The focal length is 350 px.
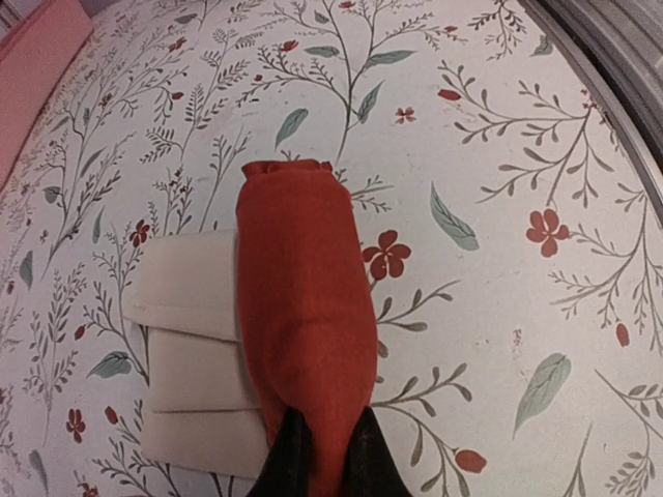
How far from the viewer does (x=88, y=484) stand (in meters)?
0.114

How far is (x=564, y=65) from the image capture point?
0.145 m

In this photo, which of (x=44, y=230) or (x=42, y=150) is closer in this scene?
(x=44, y=230)

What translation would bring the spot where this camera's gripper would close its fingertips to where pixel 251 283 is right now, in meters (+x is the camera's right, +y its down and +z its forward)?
(-0.022, -0.041, 0.003)

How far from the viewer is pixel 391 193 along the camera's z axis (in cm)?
13.8

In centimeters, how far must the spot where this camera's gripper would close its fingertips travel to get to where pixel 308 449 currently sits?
2.0

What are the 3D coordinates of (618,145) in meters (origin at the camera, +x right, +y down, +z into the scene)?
(0.134, -0.045, 0.120)

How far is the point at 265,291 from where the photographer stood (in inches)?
3.63

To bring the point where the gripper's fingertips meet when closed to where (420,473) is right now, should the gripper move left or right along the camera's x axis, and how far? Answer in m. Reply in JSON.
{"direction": "right", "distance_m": 0.029}

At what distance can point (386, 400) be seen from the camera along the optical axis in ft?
0.352

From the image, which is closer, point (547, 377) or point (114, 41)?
point (547, 377)

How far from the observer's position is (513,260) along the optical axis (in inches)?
4.53

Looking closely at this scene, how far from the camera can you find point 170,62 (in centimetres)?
23.1

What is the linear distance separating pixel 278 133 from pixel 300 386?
0.408 feet

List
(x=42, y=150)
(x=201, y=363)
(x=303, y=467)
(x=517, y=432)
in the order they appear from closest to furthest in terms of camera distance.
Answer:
(x=303, y=467)
(x=517, y=432)
(x=201, y=363)
(x=42, y=150)

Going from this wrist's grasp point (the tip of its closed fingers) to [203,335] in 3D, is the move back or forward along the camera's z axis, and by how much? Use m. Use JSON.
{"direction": "forward", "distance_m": 0.025}

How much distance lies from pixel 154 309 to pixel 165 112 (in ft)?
0.454

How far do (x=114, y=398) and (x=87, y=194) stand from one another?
0.133 meters

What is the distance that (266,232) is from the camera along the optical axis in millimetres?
97

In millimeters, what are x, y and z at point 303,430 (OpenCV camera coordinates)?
(-6, 46, 78)

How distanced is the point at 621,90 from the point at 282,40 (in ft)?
0.679

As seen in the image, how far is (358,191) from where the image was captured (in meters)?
0.142

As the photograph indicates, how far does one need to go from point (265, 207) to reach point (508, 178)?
0.096m

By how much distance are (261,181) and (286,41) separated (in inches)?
5.83

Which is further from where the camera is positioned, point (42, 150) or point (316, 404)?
point (42, 150)

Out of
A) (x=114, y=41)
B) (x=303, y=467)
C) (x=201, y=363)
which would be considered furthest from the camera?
(x=114, y=41)

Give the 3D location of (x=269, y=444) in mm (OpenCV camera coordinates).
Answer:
(-19, 66, 102)
